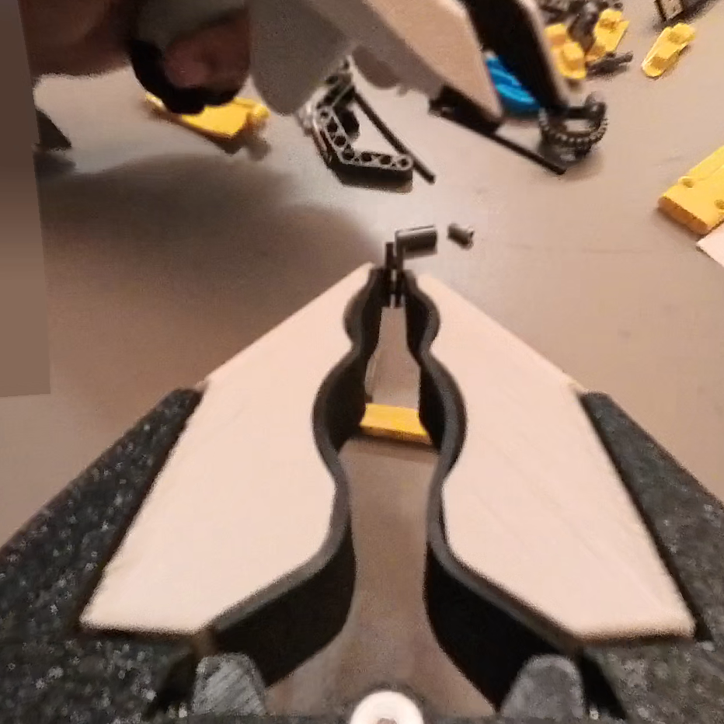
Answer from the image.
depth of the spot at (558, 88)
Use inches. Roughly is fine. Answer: 6 in
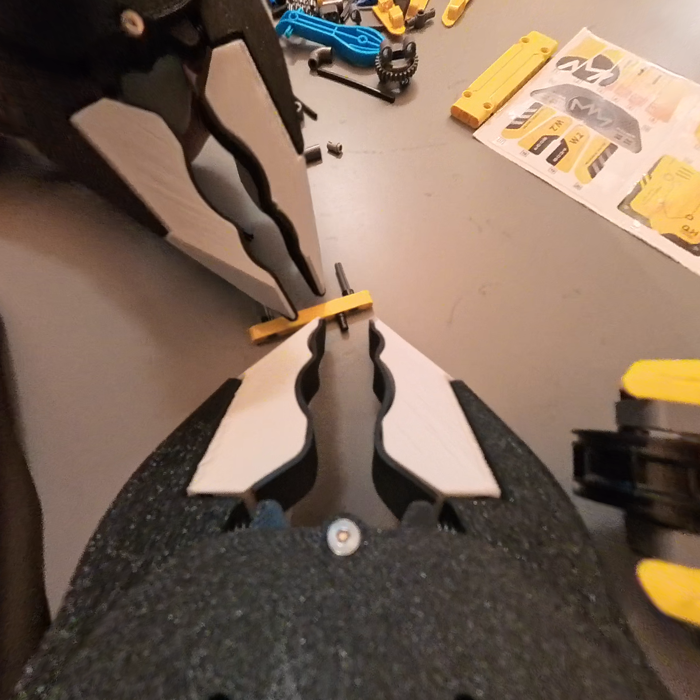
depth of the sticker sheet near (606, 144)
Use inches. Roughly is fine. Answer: 7 in
